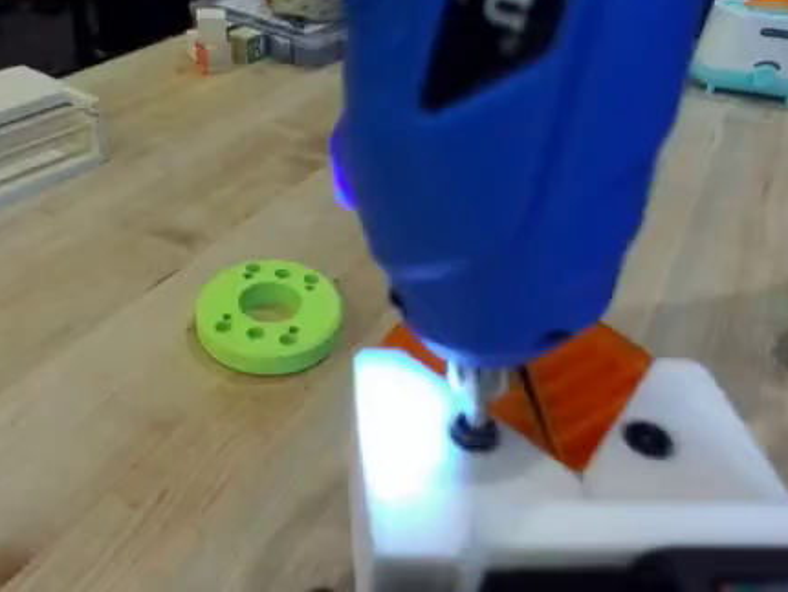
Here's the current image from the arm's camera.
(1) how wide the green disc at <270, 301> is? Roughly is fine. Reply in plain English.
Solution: Close to 0.09 metres.
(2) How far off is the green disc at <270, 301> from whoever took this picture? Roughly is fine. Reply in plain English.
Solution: Looks like 0.42 metres.
